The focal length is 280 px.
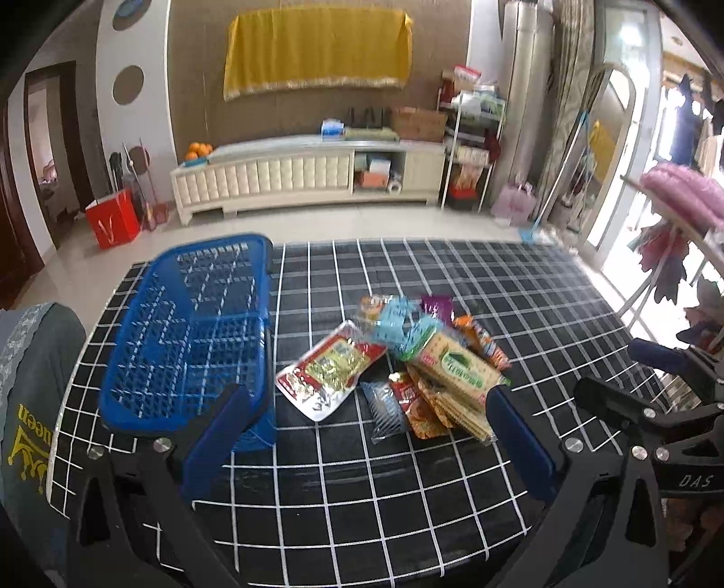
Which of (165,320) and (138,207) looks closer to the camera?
(165,320)

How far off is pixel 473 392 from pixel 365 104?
1.893 metres

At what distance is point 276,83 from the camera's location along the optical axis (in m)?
1.251

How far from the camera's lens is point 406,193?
1711mm

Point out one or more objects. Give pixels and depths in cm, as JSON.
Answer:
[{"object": "blue basket", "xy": [190, 335], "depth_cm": 37.2}]

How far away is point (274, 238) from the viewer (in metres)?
1.387

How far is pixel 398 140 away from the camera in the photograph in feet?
4.797

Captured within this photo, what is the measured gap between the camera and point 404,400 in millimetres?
295

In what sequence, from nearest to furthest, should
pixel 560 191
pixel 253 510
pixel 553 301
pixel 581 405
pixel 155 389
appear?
pixel 581 405 → pixel 253 510 → pixel 155 389 → pixel 553 301 → pixel 560 191

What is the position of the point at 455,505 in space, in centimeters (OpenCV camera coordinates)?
(9.6, 21.7, 22.8)

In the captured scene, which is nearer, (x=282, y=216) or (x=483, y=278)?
(x=483, y=278)

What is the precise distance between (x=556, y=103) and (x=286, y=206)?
2057 millimetres

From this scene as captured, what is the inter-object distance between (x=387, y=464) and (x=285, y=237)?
1320 mm

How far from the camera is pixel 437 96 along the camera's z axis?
1.522 metres

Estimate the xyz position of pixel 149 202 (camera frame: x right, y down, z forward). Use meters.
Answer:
(-1.670, -0.774, 1.547)

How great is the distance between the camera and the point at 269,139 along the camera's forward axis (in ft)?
5.004

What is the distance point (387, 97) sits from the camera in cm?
149.6

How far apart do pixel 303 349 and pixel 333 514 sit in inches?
8.72
